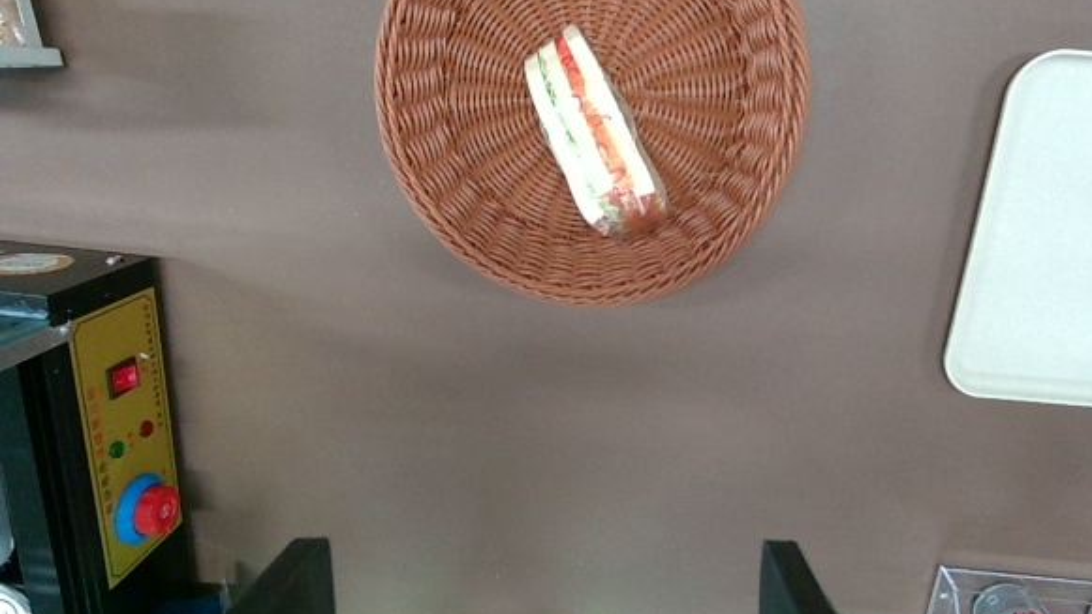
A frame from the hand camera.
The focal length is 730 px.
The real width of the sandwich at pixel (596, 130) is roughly 5.3 cm.
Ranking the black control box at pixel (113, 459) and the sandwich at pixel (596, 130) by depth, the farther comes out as the black control box.
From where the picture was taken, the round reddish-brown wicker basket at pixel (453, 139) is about 54.5 cm away.
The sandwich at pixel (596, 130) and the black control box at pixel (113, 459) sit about 45.3 cm from each other.
